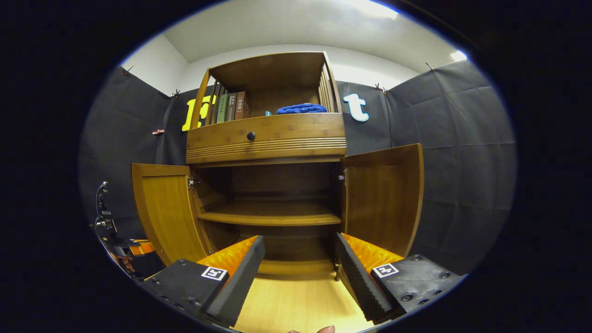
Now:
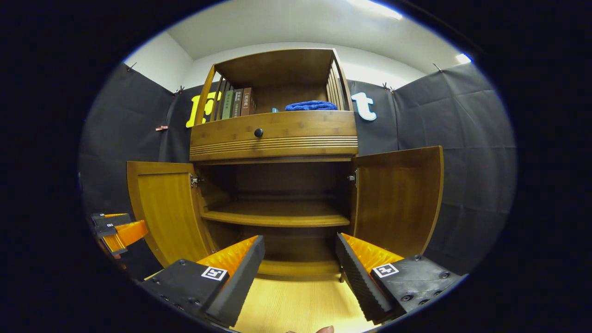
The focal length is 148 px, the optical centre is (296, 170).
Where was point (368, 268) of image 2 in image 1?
on the gripper
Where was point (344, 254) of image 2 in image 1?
on the gripper
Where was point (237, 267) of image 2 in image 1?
on the gripper
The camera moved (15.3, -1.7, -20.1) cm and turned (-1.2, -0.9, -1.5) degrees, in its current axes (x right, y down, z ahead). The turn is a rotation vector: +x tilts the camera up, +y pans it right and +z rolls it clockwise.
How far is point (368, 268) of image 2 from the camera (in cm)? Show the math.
Match in image 1: it moves with the camera, so can't triangulate
Depth ≈ 7.0 cm
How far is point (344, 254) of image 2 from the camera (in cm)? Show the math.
Match in image 1: it moves with the camera, so can't triangulate
Depth ≈ 10.5 cm
